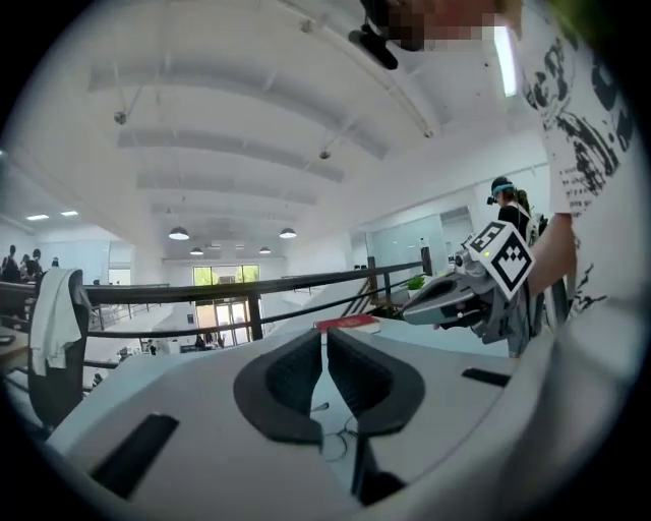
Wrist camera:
Prompt: Identify whichever of the spot at <264, 149> and the dark railing located at <254, 290> lies farther from the camera.
Response: The spot at <264, 149>

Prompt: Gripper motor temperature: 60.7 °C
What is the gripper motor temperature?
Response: The gripper motor temperature is 60.7 °C.

Prompt: How far into the scene is the spot at <420, 232>, counting from the camera (m)?
Response: 4.62 metres

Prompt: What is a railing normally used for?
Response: It is used to keep people from falling off an edge.

Prompt: Please identify which of the spot at <281, 156> and the spot at <332, 178> is nearest the camera.
Response: The spot at <281, 156>

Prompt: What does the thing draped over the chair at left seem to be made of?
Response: Fabric.

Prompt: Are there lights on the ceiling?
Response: Yes, there are.

